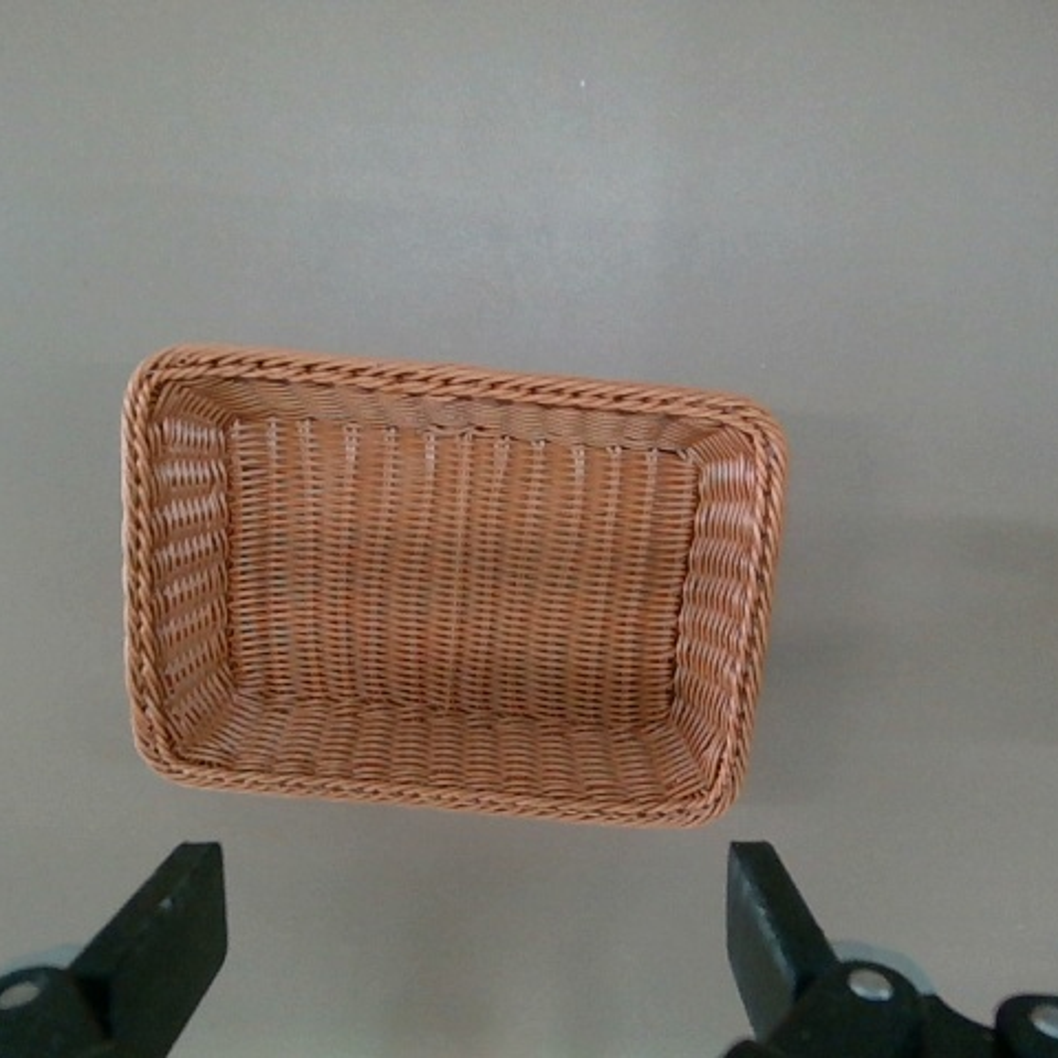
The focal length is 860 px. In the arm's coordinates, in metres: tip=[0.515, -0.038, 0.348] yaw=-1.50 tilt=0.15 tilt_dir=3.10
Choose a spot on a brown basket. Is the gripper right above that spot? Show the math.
Brown basket: at (439, 585)
Going straight down, the gripper lands at: (522, 508)
Gap right in the image ~ -0.050 m
Gap up in the image ~ -0.046 m
Image right, in the arm's axes = (cos(yaw), sin(yaw)) = (cos(-1.50), sin(-1.50)) = (0.071, -0.997)
Image up, in the arm's axes = (-sin(yaw), cos(yaw)) = (0.997, 0.071)
Move = gap right * image right + gap up * image up = -0.050 * (0.071, -0.997) + (-0.046) * (0.997, 0.071) = (-0.049, 0.047) m
New position = tip + move = (0.515, -0.038) + (-0.049, 0.047) = (0.466, 0.009) m
Distance to move = sqrt((-0.049)**2 + 0.047**2) = 0.068 m
Lined up (within 0.02 m)? 0.068 >= 0.02, so no
